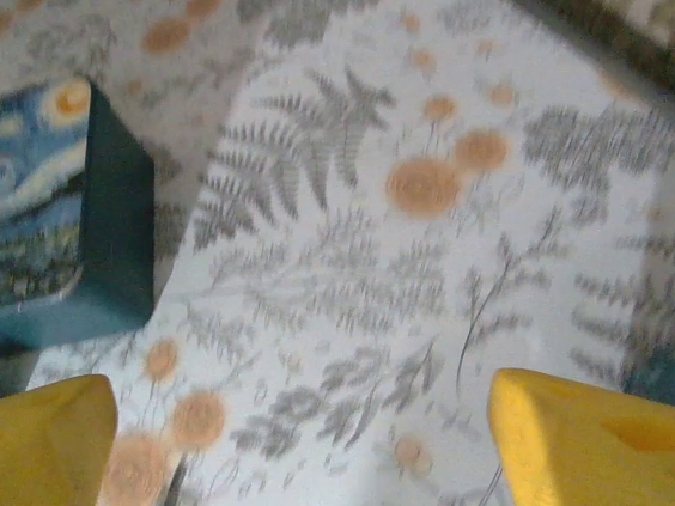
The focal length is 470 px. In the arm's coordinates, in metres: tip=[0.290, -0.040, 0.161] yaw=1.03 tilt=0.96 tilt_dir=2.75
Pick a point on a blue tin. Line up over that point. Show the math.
Blue tin: pixel (31, 180)
Where the gripper would land: (363, 441)
Gap right in the picture ≈ -0.146 m
Gap up in the picture ≈ 0.115 m
Picture right, in the arm's axes = (cos(yaw), sin(yaw)) = (cos(1.03), sin(1.03)) = (0.515, 0.857)
Picture up, in the arm's axes = (-sin(yaw), cos(yaw)) = (-0.857, 0.515)
Move = gap right × picture right + gap up × picture up = -0.146 × (0.515, 0.857) + 0.115 × (-0.857, 0.515) = (-0.174, -0.066) m
New position = tip + move = (0.290, -0.040) + (-0.174, -0.066) = (0.116, -0.106) m
Distance to move = √((-0.174)² + (-0.066)²) = 0.186 m
Already lined up (within 0.02 m)? 0.186 ≥ 0.02, so no
